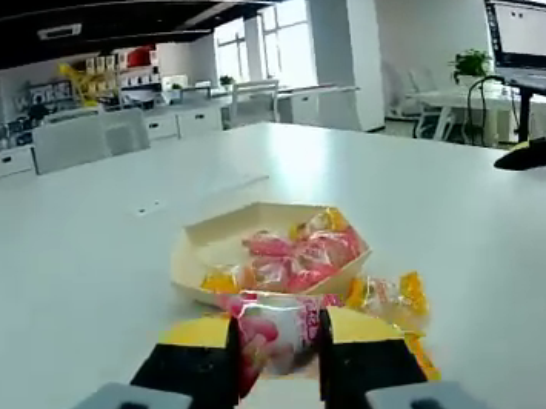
sensor-to-surface at (320, 249) distance ... 0.31 metres
sensor-to-surface at (471, 332) distance ... 0.22 metres
sensor-to-surface at (185, 131) distance ... 2.44 metres
sensor-to-surface at (229, 196) distance ... 0.58 metres
sensor-to-surface at (460, 56) distance ... 2.28 metres
sensor-to-surface at (360, 54) distance ... 3.85 metres
the surface at (348, 102) distance to camera ... 3.79 metres
the surface at (348, 102) / the surface at (471, 332) distance ... 3.90 metres
